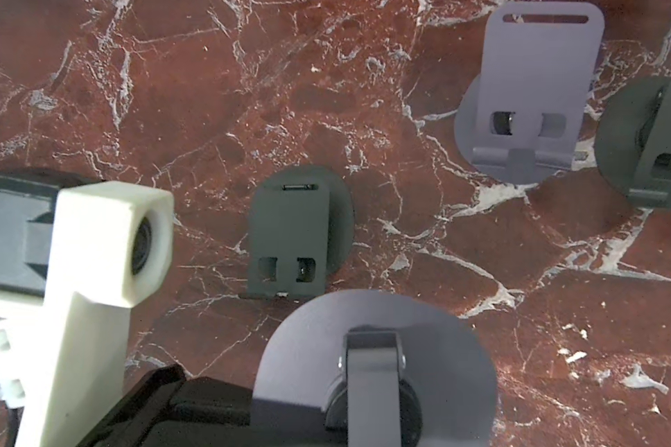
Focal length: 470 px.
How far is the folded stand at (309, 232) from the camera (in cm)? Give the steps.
Physical size ≈ 7.5 cm
Edge pixels: (248, 230), (353, 235)
Size in the image = √((353 − 248)² + (235 − 230)²) = 105 px
Distance from the camera = focal length × physical size / size in the image = 470 × 7.5 / 105 = 33.6 cm
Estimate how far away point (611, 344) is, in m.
0.292
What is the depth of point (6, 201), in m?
0.127
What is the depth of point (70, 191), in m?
0.128
